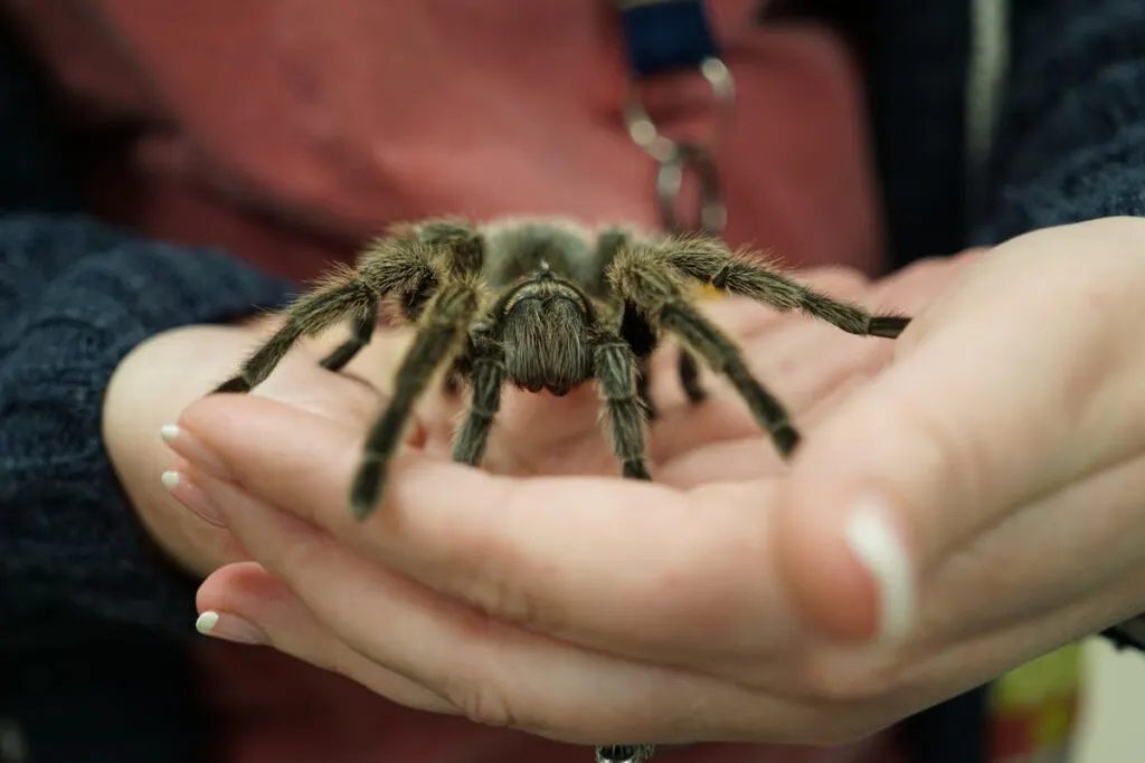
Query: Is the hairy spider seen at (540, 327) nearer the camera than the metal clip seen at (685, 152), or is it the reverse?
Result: It looks like the hairy spider is nearer.
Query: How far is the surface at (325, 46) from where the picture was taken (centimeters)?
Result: It's 22.9 cm away.
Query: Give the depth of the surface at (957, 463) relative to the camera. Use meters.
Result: About 0.130 m.
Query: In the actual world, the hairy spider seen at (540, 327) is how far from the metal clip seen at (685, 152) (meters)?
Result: 0.072 m
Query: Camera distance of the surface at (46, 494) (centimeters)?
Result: I'd say 19.7 cm.
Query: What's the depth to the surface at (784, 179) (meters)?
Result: 0.261 m.
